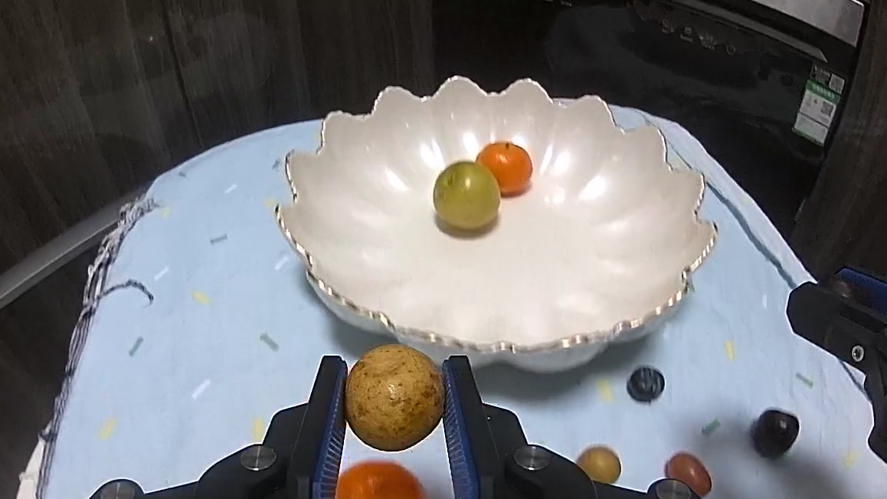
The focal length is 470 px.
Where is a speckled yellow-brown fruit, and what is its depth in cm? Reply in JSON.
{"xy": [392, 398], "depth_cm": 10.7}
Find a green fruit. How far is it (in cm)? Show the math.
Position in the image: (465, 190)
Endpoints: (466, 161), (466, 229)
Size in pixels = 229 − 161 = 68 px
True size ≈ 4.7 cm
Distance = focal length × true size ÷ size in pixels = 470 × 4.7 ÷ 68 = 32.5 cm
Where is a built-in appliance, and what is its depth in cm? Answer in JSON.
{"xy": [720, 41], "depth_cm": 38.8}
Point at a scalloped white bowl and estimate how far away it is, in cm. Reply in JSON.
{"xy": [584, 259], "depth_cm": 31.1}
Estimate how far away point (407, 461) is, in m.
0.222
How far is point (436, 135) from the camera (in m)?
0.395
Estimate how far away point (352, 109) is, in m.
0.712
